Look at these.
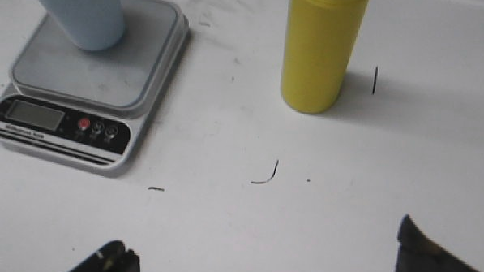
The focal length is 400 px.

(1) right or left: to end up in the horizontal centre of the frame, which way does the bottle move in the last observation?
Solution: Left.
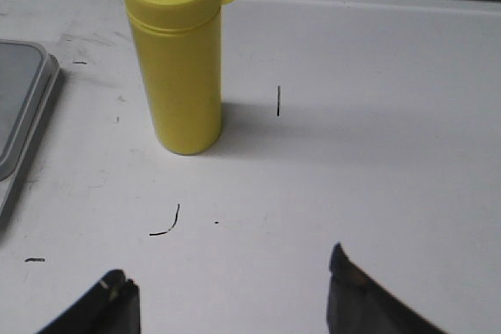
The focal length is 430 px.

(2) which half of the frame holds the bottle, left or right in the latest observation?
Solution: Left.
